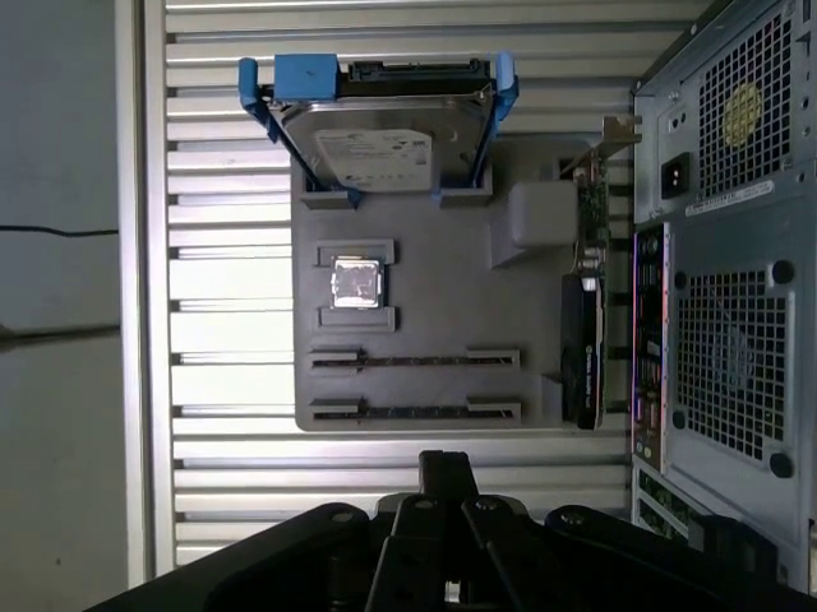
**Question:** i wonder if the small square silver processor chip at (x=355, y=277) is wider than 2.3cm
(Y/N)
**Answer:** Y

